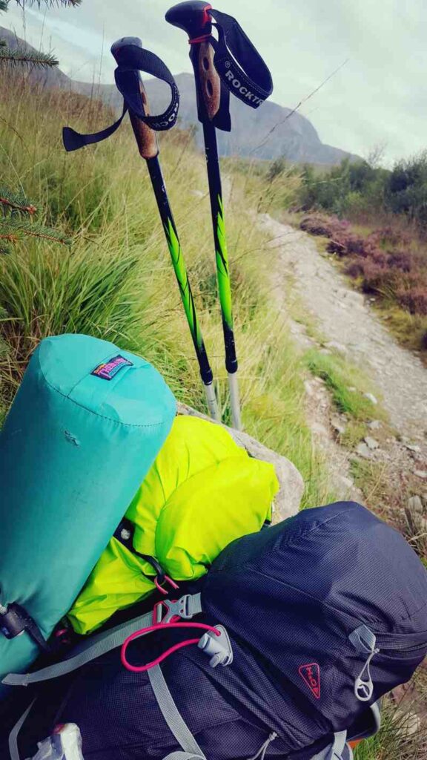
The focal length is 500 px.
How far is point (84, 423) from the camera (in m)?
0.531
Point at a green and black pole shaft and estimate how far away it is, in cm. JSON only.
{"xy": [149, 153], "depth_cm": 80.4}
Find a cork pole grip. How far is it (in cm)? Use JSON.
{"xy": [144, 130], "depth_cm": 79.5}
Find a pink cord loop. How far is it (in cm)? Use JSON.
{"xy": [168, 651], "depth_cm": 53.5}
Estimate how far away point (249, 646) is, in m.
0.530
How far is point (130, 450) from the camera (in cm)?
54.3
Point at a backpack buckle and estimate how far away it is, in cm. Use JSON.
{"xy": [177, 608], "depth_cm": 56.5}
